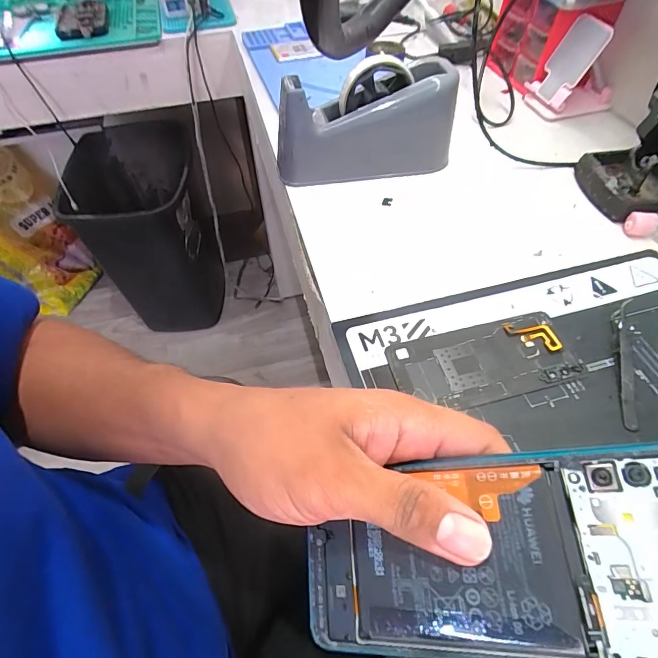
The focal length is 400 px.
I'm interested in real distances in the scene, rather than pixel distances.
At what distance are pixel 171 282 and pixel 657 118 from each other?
42.20 inches

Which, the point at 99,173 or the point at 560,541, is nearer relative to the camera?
the point at 560,541

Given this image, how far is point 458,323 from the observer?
35.3 centimetres

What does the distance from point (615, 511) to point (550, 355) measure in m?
0.207

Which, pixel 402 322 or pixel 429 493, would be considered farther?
pixel 402 322

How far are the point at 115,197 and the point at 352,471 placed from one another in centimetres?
142.7

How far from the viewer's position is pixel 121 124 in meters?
1.232

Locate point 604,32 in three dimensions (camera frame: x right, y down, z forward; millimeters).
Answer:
(330, -355, 480)

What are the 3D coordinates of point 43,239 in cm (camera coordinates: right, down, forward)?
(-96.2, -30.2, 135.6)

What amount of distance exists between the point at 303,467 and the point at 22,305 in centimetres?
25.3

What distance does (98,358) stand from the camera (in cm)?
27.1

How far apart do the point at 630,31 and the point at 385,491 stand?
70.0 cm

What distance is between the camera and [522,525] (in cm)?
15.6

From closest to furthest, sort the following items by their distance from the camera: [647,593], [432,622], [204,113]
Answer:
[647,593]
[432,622]
[204,113]

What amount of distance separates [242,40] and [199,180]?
64.2 centimetres

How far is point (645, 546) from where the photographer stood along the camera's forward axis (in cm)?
14.0

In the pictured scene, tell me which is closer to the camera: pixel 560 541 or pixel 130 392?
pixel 560 541

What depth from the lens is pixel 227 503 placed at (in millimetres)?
411

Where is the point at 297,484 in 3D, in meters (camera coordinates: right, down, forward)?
(-0.012, 0.060, 0.156)

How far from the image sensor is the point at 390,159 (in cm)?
47.2

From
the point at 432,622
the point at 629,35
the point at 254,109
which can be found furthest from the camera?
the point at 254,109

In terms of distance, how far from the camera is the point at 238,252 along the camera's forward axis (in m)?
1.569

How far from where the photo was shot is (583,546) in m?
0.148
